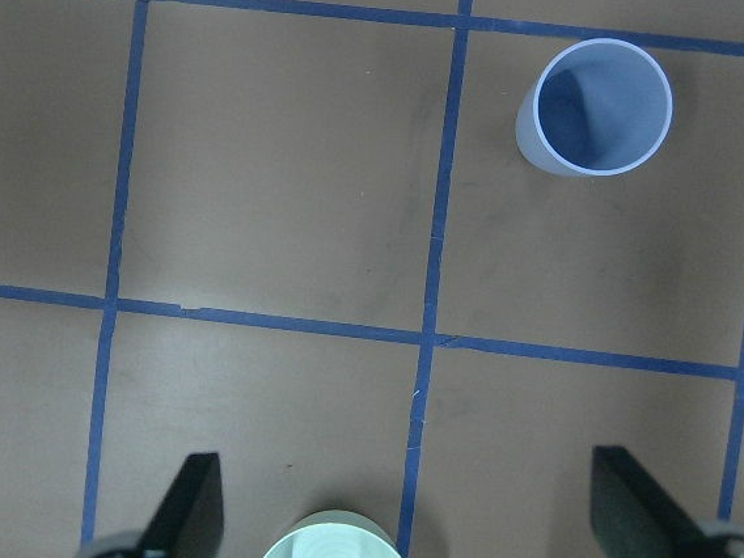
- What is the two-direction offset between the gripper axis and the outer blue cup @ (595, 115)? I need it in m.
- It's 0.157 m to the right and 0.124 m up.
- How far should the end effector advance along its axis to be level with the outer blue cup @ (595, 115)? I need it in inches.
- I'd say 11.2 in.
